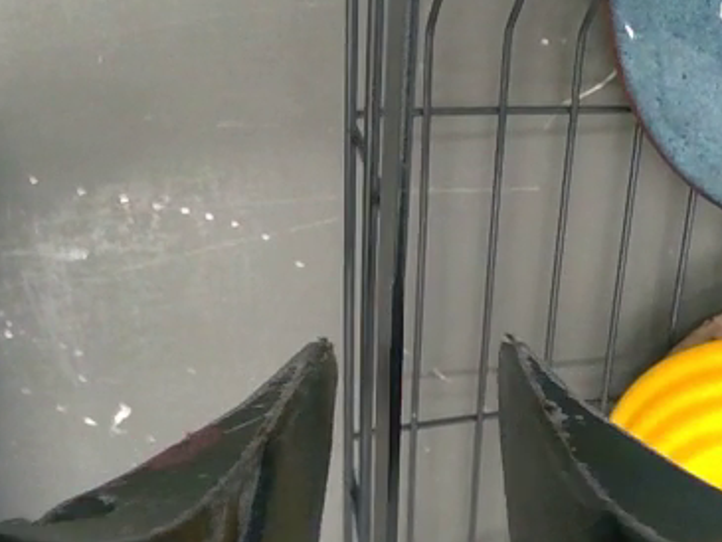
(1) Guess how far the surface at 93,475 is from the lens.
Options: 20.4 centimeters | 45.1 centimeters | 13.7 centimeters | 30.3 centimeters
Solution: 30.3 centimeters
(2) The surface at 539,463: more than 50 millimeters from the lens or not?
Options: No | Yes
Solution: Yes
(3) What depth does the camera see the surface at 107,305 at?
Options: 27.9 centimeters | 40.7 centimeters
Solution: 27.9 centimeters
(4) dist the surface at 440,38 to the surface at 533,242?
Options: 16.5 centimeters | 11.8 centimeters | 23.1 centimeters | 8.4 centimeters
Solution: 8.4 centimeters
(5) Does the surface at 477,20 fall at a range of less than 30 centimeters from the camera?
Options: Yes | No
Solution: Yes
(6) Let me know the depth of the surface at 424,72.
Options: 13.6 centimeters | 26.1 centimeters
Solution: 26.1 centimeters
